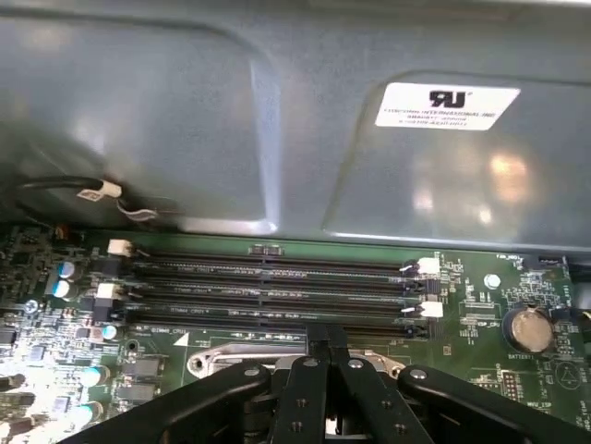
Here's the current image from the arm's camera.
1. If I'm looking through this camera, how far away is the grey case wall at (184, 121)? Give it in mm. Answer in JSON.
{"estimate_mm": 105}
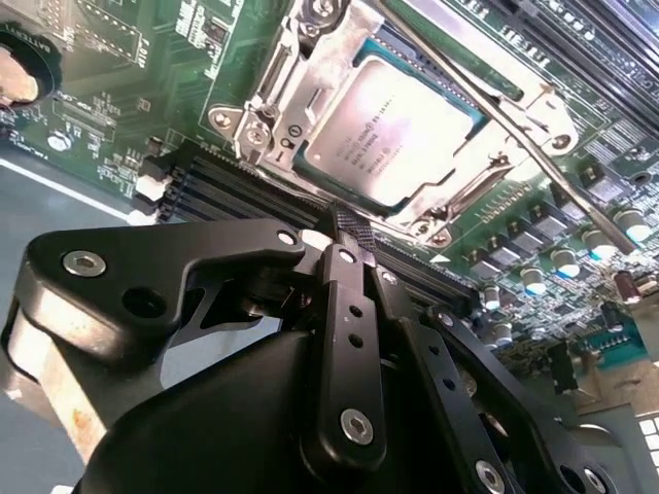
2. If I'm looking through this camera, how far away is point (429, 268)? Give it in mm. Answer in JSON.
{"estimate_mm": 178}
